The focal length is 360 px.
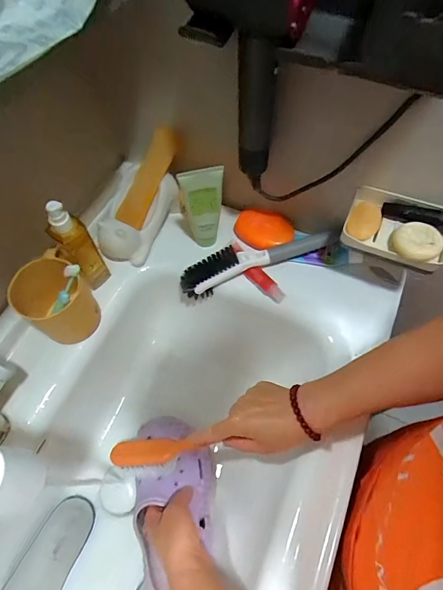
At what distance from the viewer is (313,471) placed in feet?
1.625

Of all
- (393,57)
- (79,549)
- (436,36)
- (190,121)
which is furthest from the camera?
(79,549)

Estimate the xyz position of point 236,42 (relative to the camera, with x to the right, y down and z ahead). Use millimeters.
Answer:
(14, -231, 327)

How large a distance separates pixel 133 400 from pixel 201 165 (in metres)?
0.378

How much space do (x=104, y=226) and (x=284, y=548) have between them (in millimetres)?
498

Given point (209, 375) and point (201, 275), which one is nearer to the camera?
point (201, 275)

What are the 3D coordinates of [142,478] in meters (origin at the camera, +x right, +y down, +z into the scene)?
(-0.109, 0.251, 0.489)

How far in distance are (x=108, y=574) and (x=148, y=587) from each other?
0.105 meters

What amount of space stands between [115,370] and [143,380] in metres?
0.046

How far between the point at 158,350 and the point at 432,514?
437 millimetres

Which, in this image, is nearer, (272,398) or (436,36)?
(436,36)

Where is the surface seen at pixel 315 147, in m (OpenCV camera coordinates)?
(0.123, -0.194, 0.469)

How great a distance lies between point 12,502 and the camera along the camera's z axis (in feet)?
1.657

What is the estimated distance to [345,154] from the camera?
1.552ft

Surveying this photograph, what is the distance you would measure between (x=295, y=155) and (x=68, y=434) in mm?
516

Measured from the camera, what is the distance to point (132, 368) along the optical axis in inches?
22.69

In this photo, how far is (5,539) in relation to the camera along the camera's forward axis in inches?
19.46

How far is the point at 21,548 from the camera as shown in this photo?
1.645 feet

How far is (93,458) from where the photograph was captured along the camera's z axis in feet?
1.812

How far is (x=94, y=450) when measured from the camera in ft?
1.801

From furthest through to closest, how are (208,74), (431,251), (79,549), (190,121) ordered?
(79,549) → (190,121) → (431,251) → (208,74)

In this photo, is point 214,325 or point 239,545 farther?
point 214,325

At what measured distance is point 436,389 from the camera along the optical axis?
34.3cm
